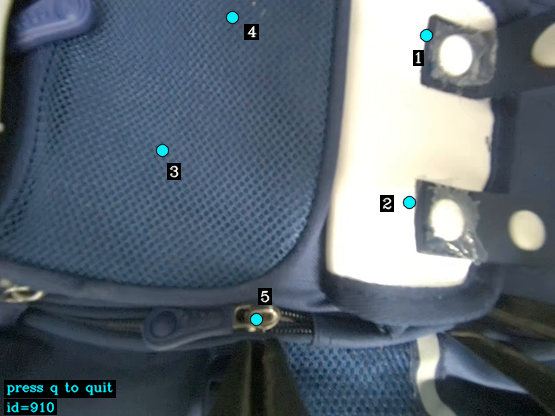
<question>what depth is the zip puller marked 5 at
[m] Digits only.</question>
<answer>0.084</answer>
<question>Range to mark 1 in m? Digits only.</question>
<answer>0.088</answer>
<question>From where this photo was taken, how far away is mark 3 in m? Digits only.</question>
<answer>0.073</answer>
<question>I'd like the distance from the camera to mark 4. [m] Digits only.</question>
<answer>0.079</answer>
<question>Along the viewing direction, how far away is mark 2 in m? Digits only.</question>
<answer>0.086</answer>
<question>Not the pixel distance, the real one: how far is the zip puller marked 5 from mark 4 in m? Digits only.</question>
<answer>0.099</answer>
